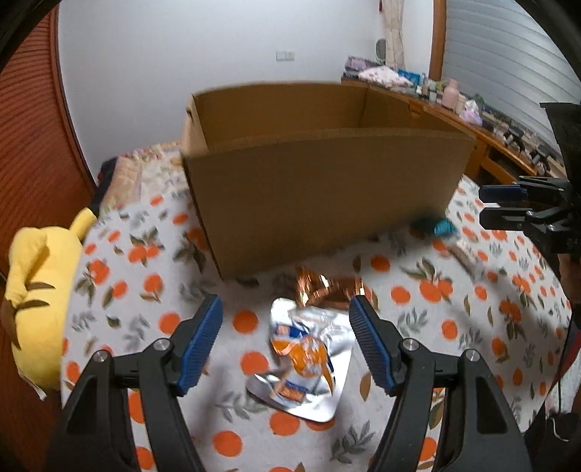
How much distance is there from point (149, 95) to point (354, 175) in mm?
1982

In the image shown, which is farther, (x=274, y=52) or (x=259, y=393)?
(x=274, y=52)

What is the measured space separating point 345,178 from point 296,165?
0.042 meters

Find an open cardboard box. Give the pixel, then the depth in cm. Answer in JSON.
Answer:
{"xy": [326, 192], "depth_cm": 16.4}

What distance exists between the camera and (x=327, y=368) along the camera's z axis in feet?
0.459

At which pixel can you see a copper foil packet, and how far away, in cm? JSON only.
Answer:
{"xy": [326, 289], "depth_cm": 17.3}

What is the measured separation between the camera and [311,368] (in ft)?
0.442

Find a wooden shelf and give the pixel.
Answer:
(487, 136)

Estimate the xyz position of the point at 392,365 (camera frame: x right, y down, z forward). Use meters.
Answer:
(0.036, 0.045, 0.065)

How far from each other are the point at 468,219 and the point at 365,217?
0.212m

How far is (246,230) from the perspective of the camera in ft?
0.532

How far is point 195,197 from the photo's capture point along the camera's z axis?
128mm

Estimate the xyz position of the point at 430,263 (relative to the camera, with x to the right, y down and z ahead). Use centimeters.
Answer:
(15.2, 2.9, 21.4)

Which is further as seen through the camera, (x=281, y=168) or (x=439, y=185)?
(x=439, y=185)

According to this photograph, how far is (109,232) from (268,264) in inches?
8.92

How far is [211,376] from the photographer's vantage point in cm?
13.7

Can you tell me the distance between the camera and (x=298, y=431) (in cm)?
11.1

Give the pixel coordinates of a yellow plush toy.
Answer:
[39,297]

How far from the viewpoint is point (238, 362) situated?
0.481 ft

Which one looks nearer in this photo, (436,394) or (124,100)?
(436,394)

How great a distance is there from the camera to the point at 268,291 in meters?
0.192
